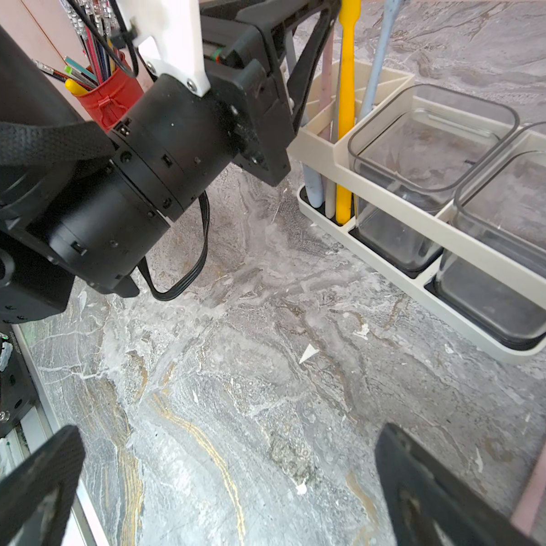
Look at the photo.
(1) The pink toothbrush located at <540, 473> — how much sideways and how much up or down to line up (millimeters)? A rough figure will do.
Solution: 190 millimeters right and 101 millimeters down
